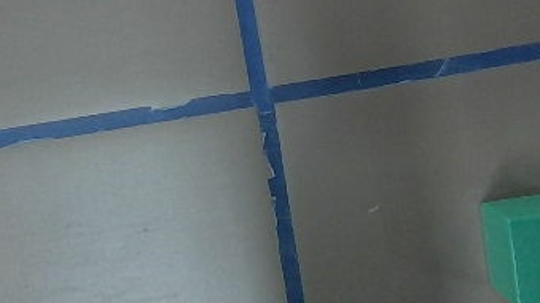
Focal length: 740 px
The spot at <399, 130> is 0 millimeters above the table.
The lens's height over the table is 414 millimeters.
